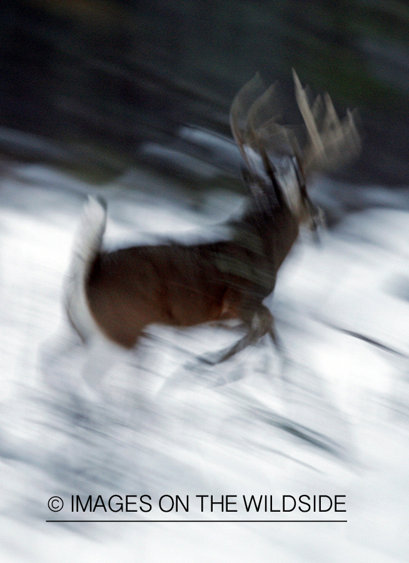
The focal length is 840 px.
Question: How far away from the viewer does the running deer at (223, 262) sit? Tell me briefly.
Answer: Relative to the camera, the running deer at (223, 262) sits at a depth of 2.87 meters.

